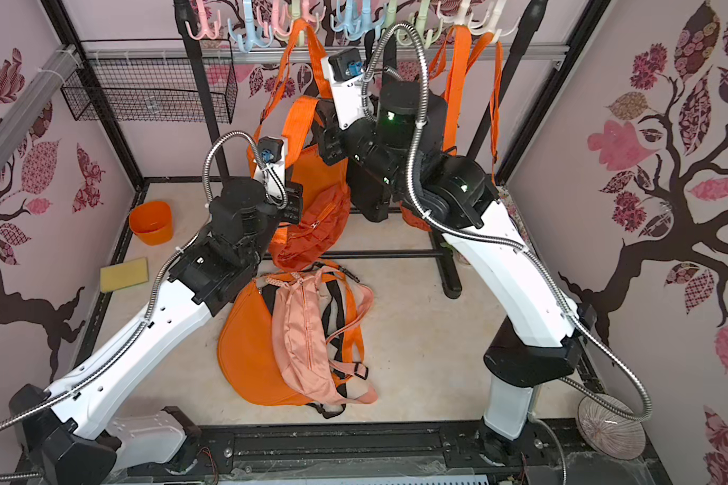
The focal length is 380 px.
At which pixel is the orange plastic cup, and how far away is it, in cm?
(147, 218), 112.6 cm
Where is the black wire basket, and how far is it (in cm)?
(201, 89), 71.6 cm
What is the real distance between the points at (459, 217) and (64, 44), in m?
0.941
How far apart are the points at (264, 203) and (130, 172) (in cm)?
87.0
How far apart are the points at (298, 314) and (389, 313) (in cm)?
23.2
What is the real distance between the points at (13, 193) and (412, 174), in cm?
75.9
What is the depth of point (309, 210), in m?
0.878
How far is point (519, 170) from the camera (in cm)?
120.4
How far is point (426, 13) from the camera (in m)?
0.624
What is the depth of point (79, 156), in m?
0.959
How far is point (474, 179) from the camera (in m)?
0.435
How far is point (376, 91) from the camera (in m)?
1.076
